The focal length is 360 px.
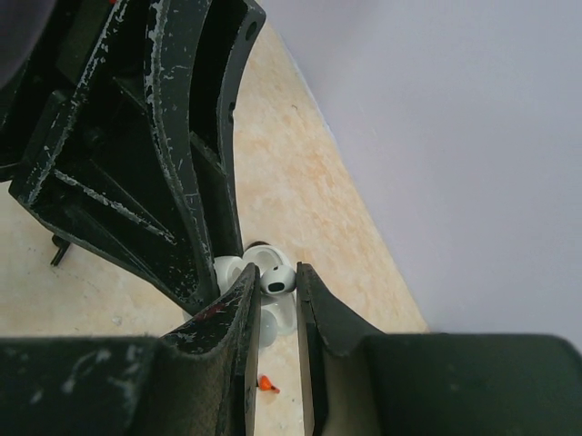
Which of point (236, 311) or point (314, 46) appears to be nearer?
point (236, 311)

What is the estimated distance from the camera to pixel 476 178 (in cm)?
61.1

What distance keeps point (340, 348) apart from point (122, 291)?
0.33 meters

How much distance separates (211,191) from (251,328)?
0.07m

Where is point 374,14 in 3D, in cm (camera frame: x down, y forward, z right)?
(-37.2, 63.4, 15.0)

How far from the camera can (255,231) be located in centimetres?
49.9

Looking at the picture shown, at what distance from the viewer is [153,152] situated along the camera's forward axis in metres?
0.12

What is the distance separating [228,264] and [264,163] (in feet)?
1.42

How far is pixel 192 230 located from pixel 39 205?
0.06m

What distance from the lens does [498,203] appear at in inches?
23.67

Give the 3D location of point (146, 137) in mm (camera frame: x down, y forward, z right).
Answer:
(-27, 117, -47)

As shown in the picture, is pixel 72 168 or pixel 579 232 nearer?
pixel 72 168

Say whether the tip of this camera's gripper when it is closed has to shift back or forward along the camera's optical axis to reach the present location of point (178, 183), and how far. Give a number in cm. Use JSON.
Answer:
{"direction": "back", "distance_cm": 3.1}

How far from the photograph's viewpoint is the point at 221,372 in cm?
5.7

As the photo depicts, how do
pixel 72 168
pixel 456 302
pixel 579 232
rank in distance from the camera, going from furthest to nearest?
1. pixel 456 302
2. pixel 579 232
3. pixel 72 168

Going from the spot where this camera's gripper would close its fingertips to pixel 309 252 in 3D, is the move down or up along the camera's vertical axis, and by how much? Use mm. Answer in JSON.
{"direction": "down", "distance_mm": 29}

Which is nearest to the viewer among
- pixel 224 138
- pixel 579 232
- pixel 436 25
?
pixel 224 138

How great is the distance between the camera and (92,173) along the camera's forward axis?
12.5cm

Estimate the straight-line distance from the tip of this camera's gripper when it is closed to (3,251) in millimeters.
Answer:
273

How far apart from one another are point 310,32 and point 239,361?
29.88 inches

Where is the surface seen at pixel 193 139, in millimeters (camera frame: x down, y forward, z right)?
(-33, 145, -40)

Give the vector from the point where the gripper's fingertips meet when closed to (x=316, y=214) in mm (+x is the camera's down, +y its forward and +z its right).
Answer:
(-31, 463, 47)

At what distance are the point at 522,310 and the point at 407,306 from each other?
198 millimetres

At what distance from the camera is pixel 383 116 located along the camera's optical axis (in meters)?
0.68

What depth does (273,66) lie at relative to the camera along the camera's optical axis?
0.70 m

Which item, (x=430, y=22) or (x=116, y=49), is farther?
(x=430, y=22)

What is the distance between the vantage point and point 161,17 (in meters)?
0.09
